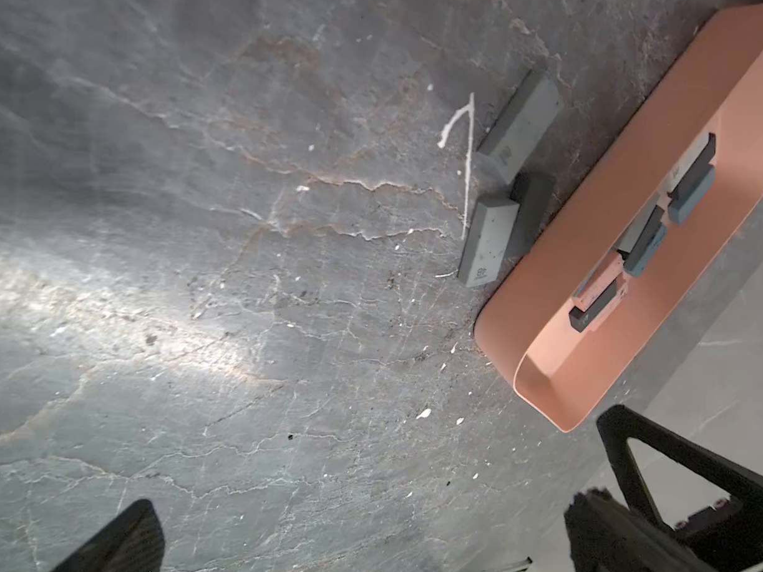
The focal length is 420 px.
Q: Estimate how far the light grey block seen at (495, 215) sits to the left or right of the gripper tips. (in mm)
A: 66 millimetres to the right
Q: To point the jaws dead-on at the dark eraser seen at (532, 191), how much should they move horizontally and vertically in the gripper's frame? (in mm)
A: 88 millimetres to the right and 31 millimetres up
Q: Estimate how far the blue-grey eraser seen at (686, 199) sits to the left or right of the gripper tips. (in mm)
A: 266 millimetres to the right
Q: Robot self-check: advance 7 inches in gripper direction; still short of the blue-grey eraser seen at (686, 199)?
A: yes
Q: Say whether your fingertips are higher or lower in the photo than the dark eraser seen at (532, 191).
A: lower
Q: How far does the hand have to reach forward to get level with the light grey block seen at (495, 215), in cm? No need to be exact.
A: ~15 centimetres
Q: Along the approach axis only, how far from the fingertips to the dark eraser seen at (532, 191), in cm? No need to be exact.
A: ~16 centimetres
